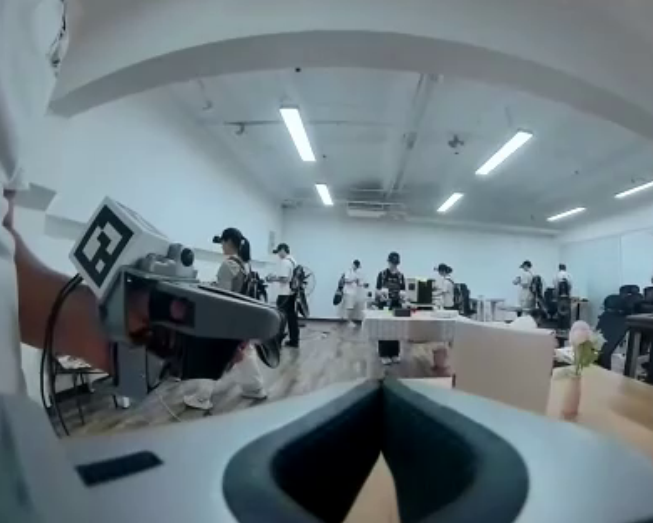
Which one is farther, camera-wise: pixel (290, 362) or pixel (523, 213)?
pixel (523, 213)
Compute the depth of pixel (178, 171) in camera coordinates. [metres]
3.13 m
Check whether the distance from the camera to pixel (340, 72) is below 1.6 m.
no
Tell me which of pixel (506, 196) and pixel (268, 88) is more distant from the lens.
pixel (506, 196)
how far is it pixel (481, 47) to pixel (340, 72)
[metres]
2.21 m
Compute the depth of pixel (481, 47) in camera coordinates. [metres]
0.72 m
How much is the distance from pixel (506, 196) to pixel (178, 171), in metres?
6.76 m
